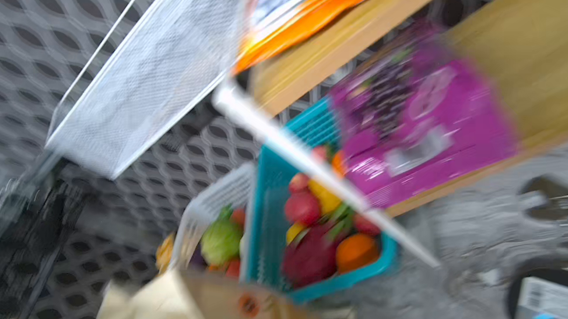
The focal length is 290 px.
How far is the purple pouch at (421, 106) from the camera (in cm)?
24.7
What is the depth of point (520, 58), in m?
0.286
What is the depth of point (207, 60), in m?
0.371
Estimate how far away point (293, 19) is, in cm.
18.3
